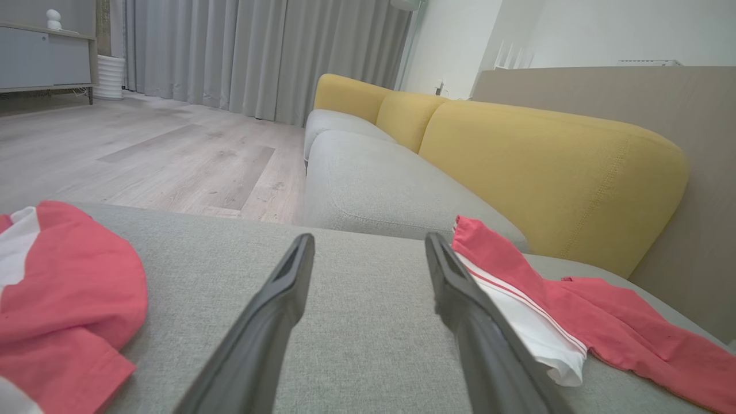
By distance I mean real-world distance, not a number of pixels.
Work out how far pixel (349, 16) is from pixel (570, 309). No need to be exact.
Looks like 362 centimetres.

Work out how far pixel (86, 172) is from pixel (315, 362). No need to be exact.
Looks like 150 centimetres.

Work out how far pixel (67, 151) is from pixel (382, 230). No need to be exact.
Looks like 163 centimetres.

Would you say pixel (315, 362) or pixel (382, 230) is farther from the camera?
Pixel (382, 230) is further away.

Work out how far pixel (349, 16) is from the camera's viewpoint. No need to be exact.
304 centimetres.

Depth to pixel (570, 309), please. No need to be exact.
I'd estimate 31 centimetres.

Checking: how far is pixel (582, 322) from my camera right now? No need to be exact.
The depth is 30 centimetres.

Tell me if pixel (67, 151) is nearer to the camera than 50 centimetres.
no

